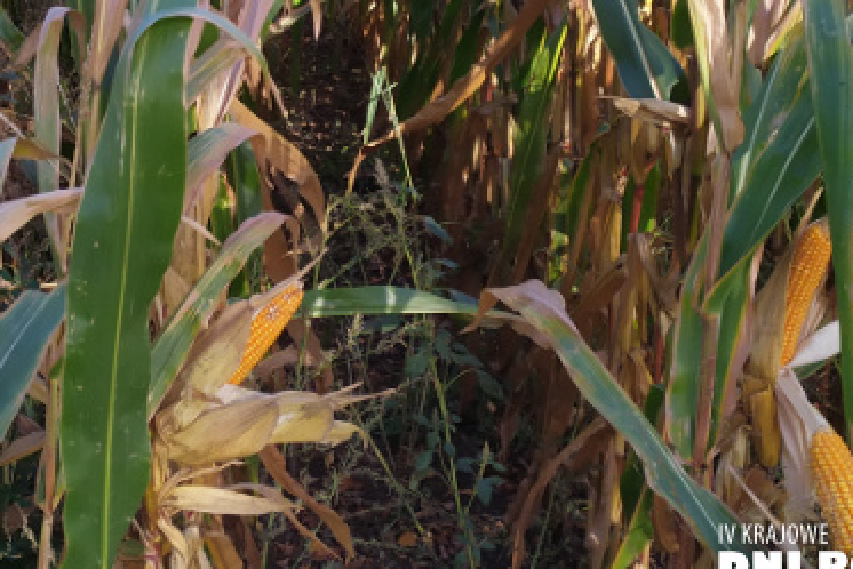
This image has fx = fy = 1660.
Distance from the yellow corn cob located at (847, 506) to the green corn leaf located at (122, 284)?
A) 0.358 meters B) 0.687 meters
B
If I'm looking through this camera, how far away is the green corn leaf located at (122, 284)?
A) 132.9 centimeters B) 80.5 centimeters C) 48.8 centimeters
A
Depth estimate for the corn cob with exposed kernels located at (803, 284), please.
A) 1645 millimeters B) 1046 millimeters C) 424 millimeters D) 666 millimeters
A
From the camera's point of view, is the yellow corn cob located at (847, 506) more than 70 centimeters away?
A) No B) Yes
B
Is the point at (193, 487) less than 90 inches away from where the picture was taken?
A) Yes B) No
A
